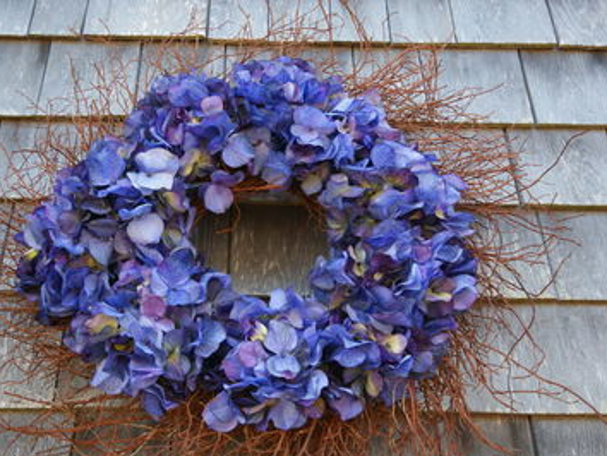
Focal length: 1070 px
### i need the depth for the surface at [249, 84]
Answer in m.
1.24

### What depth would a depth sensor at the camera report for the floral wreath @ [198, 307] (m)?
1.19

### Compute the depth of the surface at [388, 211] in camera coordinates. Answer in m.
1.22

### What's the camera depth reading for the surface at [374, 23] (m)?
1.45

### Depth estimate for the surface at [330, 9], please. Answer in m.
1.43

